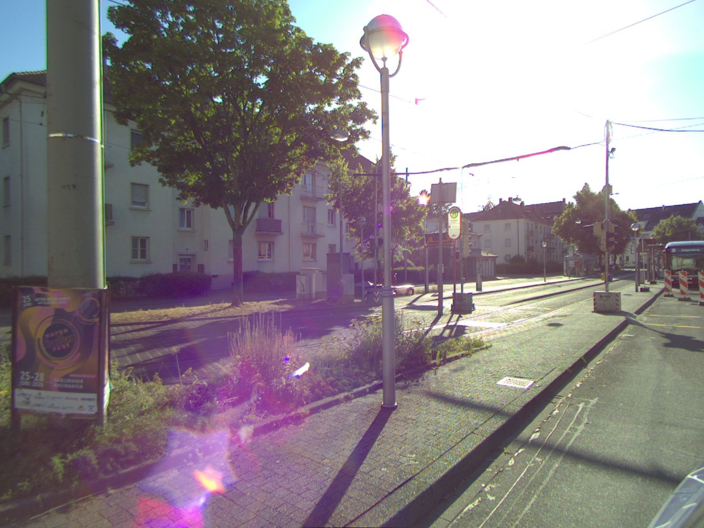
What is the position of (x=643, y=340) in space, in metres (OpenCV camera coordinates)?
(5.68, 1.44, 8.56)

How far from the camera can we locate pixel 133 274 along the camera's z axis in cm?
2415

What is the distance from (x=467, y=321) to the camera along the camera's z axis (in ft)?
41.8

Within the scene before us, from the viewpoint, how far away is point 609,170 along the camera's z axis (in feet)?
46.3

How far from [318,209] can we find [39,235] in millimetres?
19874

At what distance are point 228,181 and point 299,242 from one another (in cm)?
1859

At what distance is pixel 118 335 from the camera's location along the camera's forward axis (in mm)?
10390

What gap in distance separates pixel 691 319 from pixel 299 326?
1053cm

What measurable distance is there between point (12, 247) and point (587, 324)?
25.2 m

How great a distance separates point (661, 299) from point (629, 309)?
7319 mm

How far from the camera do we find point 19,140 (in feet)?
67.5

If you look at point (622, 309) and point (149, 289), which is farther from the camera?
point (149, 289)

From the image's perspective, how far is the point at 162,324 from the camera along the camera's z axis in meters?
12.1

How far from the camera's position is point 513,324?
1172cm

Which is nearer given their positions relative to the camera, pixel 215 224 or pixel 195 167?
pixel 195 167

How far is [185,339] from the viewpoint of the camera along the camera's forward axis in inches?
379

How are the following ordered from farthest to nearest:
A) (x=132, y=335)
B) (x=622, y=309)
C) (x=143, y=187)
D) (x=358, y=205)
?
1. (x=143, y=187)
2. (x=358, y=205)
3. (x=622, y=309)
4. (x=132, y=335)

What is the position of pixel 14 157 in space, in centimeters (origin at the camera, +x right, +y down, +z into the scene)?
(-1656, -502, 2129)

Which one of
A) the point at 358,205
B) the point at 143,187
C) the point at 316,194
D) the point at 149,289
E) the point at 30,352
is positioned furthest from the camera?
the point at 316,194

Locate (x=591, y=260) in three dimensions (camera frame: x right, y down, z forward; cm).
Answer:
(3427, -54, 6259)

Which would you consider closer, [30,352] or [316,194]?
[30,352]

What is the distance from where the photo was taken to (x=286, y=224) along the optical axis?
33344 mm

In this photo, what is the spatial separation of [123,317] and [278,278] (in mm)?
14215
